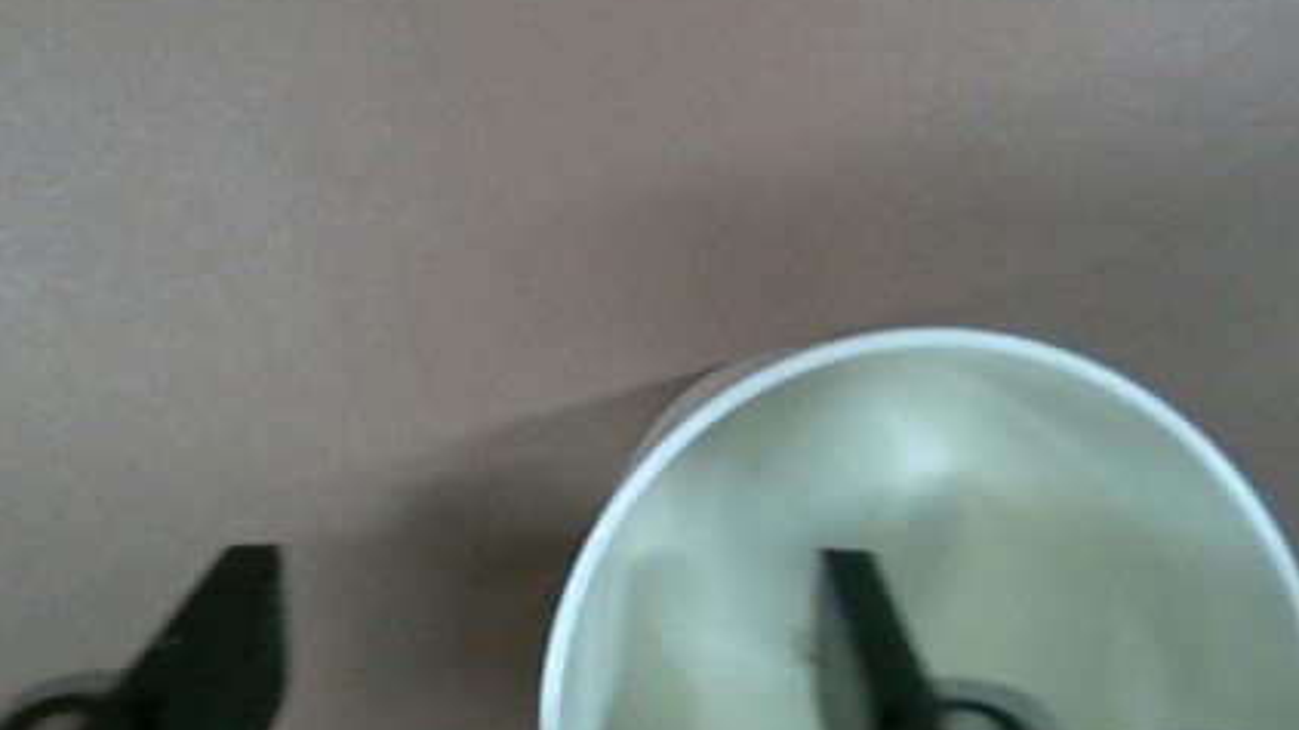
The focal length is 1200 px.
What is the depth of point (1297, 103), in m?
0.199
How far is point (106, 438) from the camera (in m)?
0.192
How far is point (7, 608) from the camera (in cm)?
19.0
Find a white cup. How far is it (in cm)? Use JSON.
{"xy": [1081, 559], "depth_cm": 16.5}
